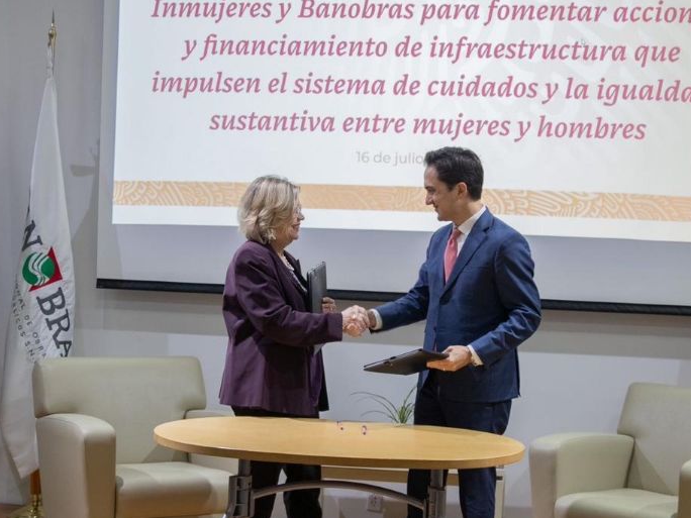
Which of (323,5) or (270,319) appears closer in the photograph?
(270,319)

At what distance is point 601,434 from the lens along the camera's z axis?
4099 mm

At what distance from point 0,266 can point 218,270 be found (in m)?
1.18

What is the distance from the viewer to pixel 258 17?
190 inches

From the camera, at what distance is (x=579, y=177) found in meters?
4.58

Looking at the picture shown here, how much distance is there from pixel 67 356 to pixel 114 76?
4.50 feet

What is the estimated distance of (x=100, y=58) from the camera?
505 centimetres

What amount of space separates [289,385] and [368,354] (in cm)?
151

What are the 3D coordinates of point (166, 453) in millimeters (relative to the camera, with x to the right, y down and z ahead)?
(-749, 815, 4241)

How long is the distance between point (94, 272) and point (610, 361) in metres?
2.55

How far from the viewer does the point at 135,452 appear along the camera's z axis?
4.24m

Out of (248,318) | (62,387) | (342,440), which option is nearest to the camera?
(342,440)

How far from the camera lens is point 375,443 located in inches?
110

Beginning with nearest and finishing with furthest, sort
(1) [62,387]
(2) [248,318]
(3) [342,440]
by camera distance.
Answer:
(3) [342,440] → (2) [248,318] → (1) [62,387]

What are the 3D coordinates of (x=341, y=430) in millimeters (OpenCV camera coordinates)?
(-11, 519, 3048)

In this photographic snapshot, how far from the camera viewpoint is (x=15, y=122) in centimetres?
516

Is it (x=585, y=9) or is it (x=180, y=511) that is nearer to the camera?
(x=180, y=511)

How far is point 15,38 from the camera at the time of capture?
203 inches

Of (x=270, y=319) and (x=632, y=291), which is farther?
(x=632, y=291)

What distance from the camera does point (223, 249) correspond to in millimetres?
4855

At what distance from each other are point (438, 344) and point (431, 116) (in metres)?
1.53

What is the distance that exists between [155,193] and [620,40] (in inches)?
90.5

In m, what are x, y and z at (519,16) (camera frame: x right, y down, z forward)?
(0.80, -1.12, 4.62)
